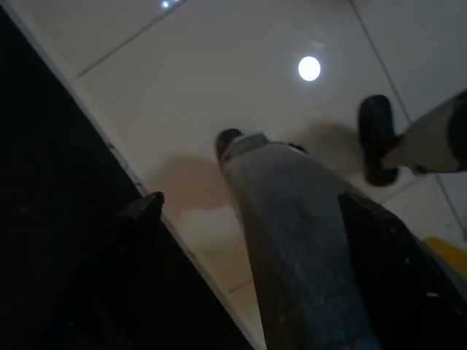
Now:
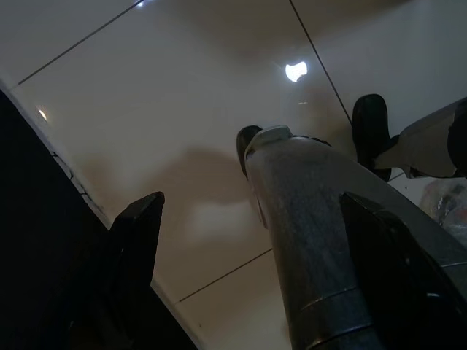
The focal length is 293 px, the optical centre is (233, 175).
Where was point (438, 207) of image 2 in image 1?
out of view
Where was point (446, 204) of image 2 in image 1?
out of view
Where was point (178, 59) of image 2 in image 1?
[232, 39]
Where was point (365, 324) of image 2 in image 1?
on the gripper
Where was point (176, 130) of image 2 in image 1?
[229, 112]
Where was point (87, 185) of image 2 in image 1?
[138, 171]
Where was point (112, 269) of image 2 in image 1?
on the gripper
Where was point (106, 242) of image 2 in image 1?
on the gripper
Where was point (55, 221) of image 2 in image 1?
[110, 207]
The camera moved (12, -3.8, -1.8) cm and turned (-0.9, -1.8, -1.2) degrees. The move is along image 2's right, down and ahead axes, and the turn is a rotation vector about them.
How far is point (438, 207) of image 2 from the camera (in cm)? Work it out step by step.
In image 1: out of view, so can't triangulate
Depth ≈ 57.0 cm
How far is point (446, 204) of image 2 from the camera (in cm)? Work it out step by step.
In image 1: out of view, so can't triangulate
Depth ≈ 57.0 cm
